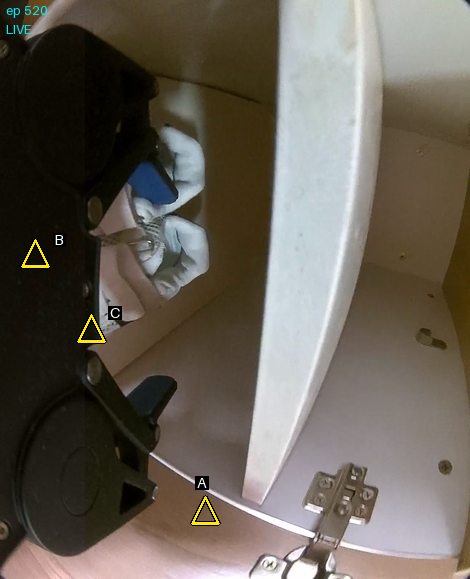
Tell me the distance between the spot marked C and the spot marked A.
0.258 metres
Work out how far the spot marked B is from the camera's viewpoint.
0.041 metres
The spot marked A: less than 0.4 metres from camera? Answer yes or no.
yes
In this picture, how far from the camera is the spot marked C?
0.058 metres
